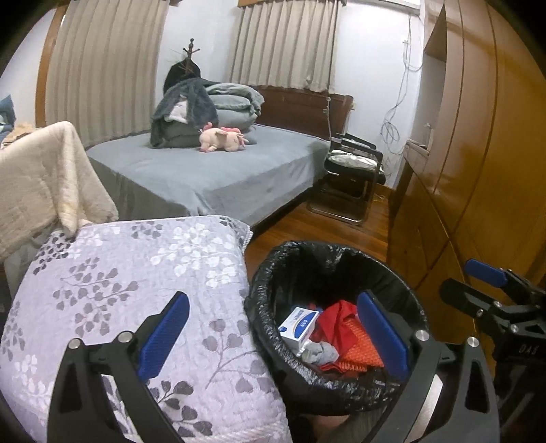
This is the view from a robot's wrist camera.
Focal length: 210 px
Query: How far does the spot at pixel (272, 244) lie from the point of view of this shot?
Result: around 127.0 centimeters
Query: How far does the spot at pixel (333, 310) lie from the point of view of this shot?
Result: around 40.0 centimeters
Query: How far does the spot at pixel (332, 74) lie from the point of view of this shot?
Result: around 177.6 centimeters
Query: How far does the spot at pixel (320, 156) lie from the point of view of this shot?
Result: around 176.1 centimeters
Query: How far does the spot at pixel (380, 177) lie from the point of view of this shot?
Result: around 137.2 centimeters
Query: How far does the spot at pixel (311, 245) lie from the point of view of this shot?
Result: around 41.8 centimeters
